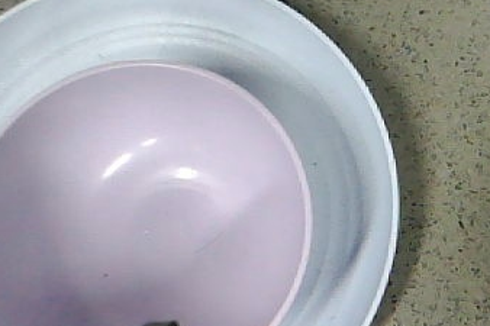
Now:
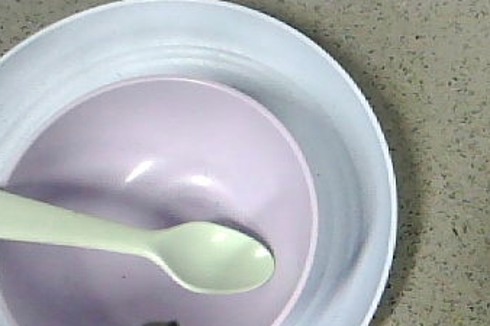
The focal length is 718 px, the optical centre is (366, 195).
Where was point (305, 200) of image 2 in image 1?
[299, 198]
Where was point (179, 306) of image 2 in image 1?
[166, 308]
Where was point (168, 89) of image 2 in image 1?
[150, 74]
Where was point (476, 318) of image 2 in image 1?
[482, 317]
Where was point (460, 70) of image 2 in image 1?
[468, 48]
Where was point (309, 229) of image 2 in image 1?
[303, 231]
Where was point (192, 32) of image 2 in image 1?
[177, 9]
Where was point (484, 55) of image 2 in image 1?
out of view
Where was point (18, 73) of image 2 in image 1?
out of view
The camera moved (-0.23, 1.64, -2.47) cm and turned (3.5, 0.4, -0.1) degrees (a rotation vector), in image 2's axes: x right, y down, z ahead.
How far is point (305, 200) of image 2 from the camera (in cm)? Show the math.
In image 1: (299, 198)
Lens distortion: small
Corrected for the turn = (299, 198) rotated by (-3.5, -0.4, 0.1) degrees = (294, 242)
Shift in y = 242 − 200 = 42 px
Pixels from centre = 242 − 195 = 47 px
Depth = (focal length × move down − pixels from centre × move ahead) ÷ shift = (718 × 1.64 − 47 × (-2.47)) ÷ 42 = (1177.52 − (-116.09)) ÷ 42 = 1293.61 ÷ 42 = 30.8 cm
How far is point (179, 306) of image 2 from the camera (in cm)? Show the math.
In image 1: (166, 308)
Lens distortion: small
Corrected for the turn = (166, 308) rotated by (-3.5, -0.4, 0.1) degrees = (158, 353)
Shift in y = 353 − 306 = 47 px
Pixels from centre = 353 − 195 = 158 px
Depth = (focal length × move down − pixels from centre × move ahead) ÷ shift = (718 × 1.64 − 158 × (-2.47)) ÷ 47 = (1177.52 − (-390.26)) ÷ 47 = 1567.78 ÷ 47 = 33.4 cm
